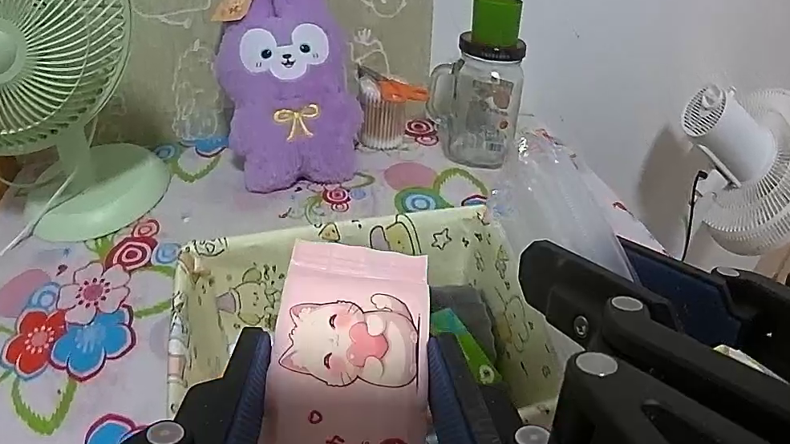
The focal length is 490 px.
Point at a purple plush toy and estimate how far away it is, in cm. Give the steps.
Position in the image: (282, 60)
Endpoints: (230, 96), (345, 74)
Span in the image = sqrt((345 - 230)^2 + (96 - 74)^2) = 117 px
True span ≈ 12.0 cm
Distance = focal length * true span / span in the image = 490 * 12.0 / 117 = 50.3 cm
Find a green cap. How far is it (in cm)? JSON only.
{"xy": [496, 14], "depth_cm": 44.6}
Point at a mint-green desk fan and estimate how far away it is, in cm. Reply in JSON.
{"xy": [10, 6], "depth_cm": 27.0}
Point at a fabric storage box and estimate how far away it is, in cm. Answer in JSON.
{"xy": [228, 281], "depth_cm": 29.5}
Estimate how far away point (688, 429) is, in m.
0.052
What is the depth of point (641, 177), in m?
0.789
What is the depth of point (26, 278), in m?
0.387
